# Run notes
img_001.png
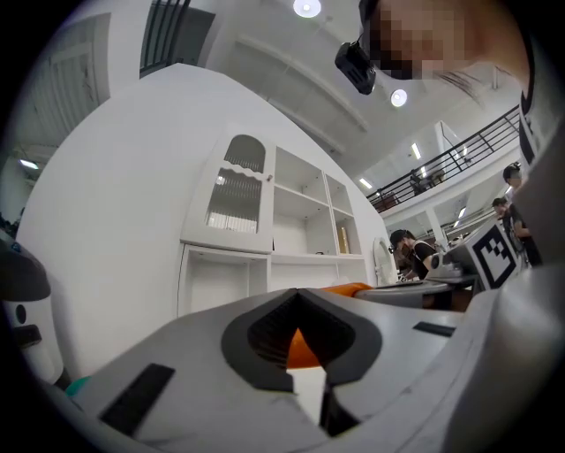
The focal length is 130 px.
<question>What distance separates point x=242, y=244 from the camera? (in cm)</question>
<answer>About 43.6 cm</answer>
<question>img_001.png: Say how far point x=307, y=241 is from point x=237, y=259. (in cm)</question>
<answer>About 56.2 cm</answer>
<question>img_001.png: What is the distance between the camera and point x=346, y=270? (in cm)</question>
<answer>About 97.4 cm</answer>
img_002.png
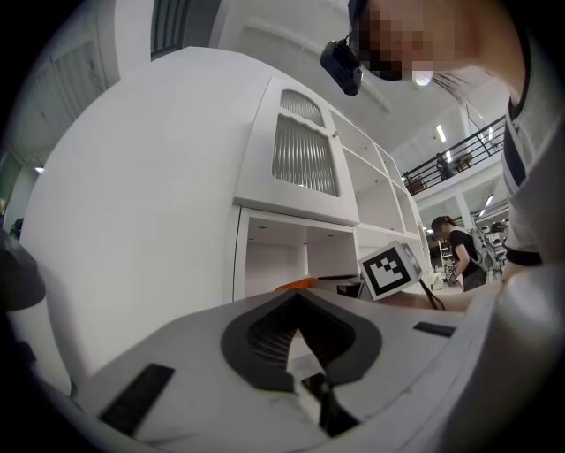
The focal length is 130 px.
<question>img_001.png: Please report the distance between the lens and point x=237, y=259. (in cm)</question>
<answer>About 47.3 cm</answer>
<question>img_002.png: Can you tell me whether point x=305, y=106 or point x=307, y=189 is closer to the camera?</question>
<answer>Point x=307, y=189</answer>
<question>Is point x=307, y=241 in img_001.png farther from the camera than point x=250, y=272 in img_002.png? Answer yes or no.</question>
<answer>Yes</answer>
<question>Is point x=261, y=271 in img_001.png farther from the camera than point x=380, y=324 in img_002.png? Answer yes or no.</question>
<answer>Yes</answer>
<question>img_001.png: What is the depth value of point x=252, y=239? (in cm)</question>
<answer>About 46.5 cm</answer>
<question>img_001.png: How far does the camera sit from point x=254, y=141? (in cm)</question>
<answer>About 68.7 cm</answer>
